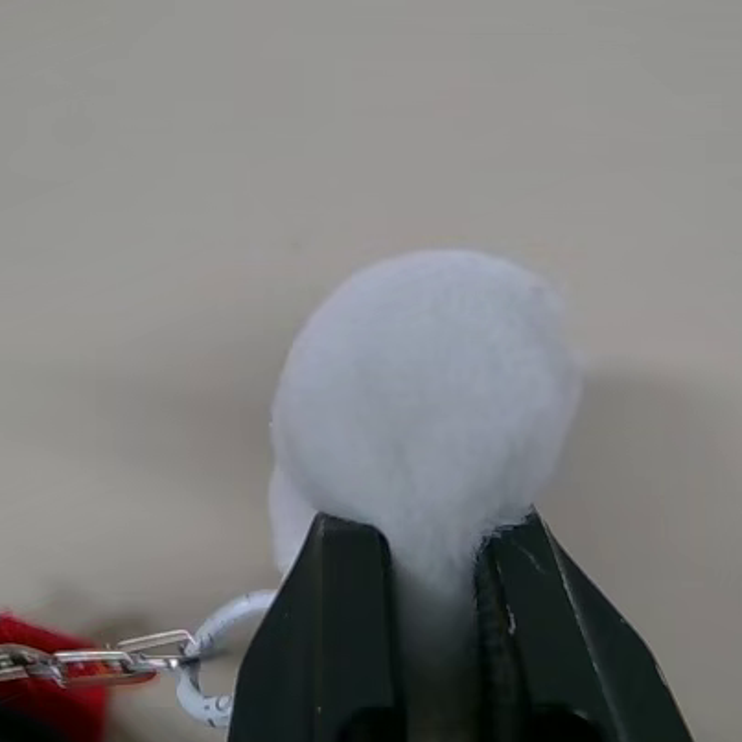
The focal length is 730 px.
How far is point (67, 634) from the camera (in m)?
0.143
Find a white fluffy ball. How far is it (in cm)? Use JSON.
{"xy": [426, 396], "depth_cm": 8.1}
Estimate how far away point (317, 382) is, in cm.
8.6
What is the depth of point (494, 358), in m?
0.082
